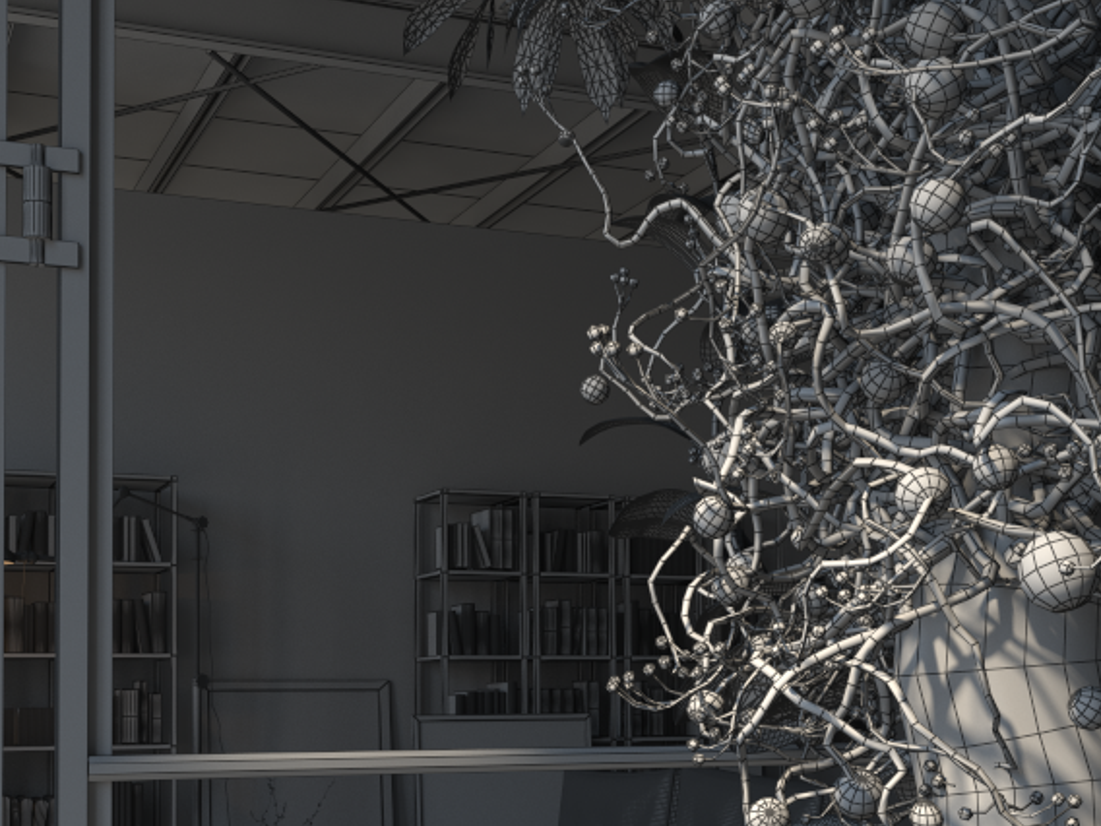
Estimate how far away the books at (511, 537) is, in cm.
890.3
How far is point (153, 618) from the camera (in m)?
8.211
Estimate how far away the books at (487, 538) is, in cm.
887.8
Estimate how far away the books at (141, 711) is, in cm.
821.1
